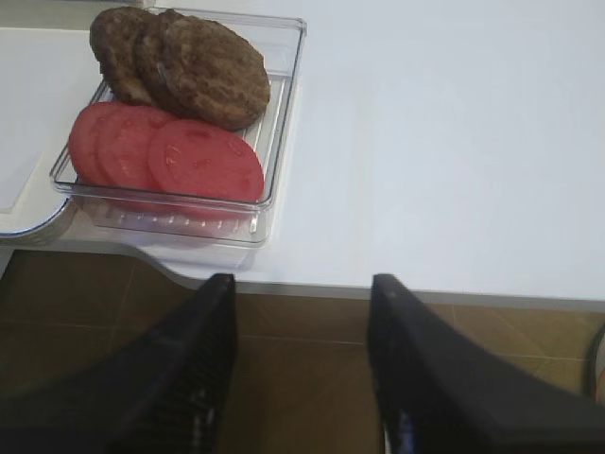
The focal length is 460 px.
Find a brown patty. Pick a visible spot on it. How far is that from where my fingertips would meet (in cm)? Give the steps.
Where the fingertips would meet: at (303, 307), depth ≈ 12.2 cm
Brown patty: at (213, 71), depth ≈ 34.6 cm
Forward = object depth - fingertip depth = 34.6 - 12.2 = 22.4 cm
Right of the fingertips ≈ -6.8 cm
Down from the fingertips ≈ -13.1 cm
Distance = sqrt(forward^2 + right^2 + down^2) = sqrt(22.4^2 + (-6.8)^2 + (-13.1)^2) = 26.8 cm
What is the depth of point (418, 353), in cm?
7.8
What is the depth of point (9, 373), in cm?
109.1
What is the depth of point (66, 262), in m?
1.260
